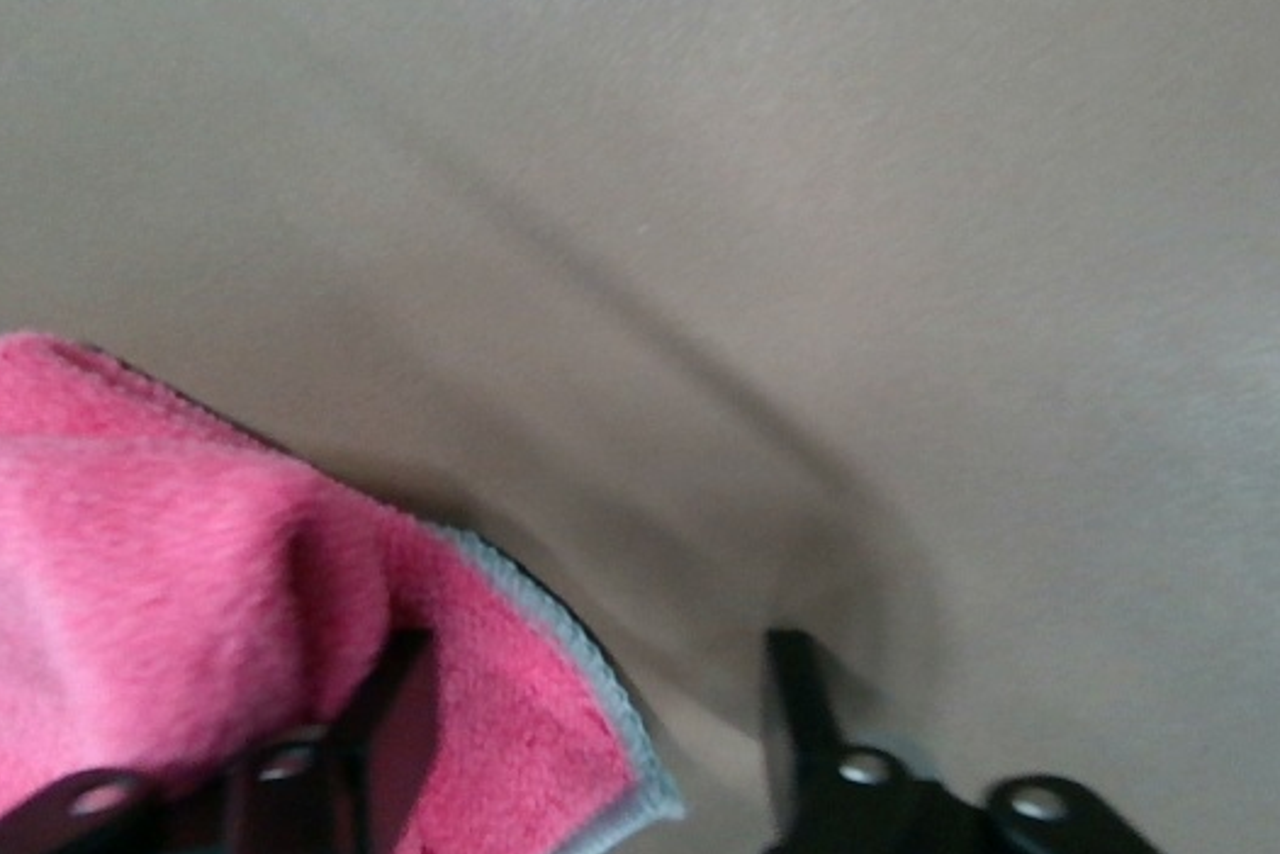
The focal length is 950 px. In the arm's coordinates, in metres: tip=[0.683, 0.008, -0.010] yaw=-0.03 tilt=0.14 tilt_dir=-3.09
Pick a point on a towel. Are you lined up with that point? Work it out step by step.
Towel: pixel (130, 587)
Where the gripper would land: (606, 679)
Offset right in the image ≈ -0.045 m
Offset up in the image ≈ 0.038 m
Image right, in the arm's axes = (cos(yaw), sin(yaw)) = (cos(-0.03), sin(-0.03)) = (1.000, -0.030)
Image up, in the arm's axes = (-sin(yaw), cos(yaw)) = (0.030, 1.000)
Move = offset right * image right + offset up * image up = -0.045 * (1.000, -0.030) + 0.038 * (0.030, 1.000) = (-0.044, 0.039) m
New position = tip + move = (0.683, 0.008) + (-0.044, 0.039) = (0.639, 0.047) m
Length of the move = sqrt((-0.044)^2 + 0.039^2) = 0.059 m
Lined up (within 0.02 m)? 0.059 >= 0.02, so no
